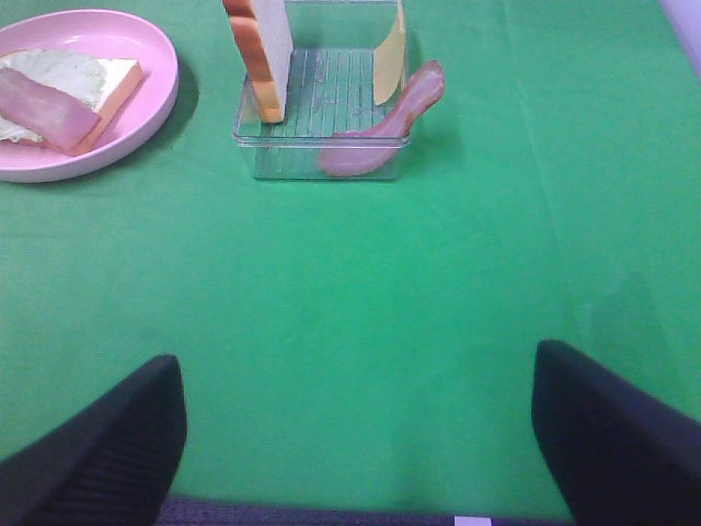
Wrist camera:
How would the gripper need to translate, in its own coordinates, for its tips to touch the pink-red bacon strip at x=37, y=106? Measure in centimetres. 23.8cm left, 1.8cm up, 34.7cm forward
